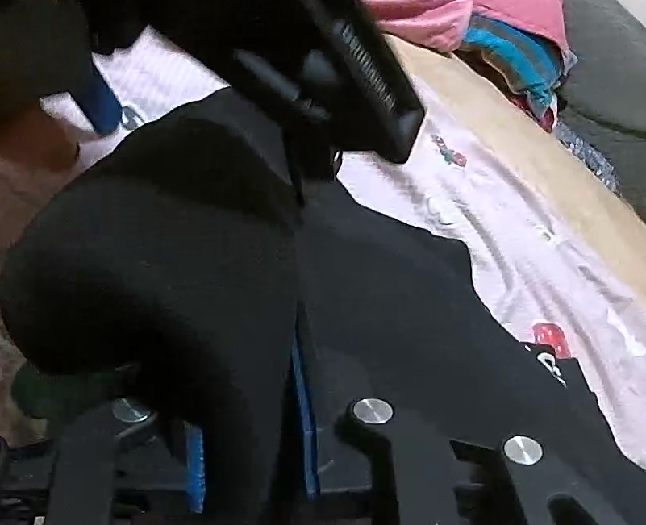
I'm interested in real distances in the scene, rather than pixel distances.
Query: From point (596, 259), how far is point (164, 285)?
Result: Roughly 64.0 cm
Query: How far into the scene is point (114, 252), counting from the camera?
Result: Roughly 8.0 cm
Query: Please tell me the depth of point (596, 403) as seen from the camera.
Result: Roughly 29.7 cm
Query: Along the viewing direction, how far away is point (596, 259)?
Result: Roughly 58.8 cm
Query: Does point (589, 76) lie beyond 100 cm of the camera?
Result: Yes
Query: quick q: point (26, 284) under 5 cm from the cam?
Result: No
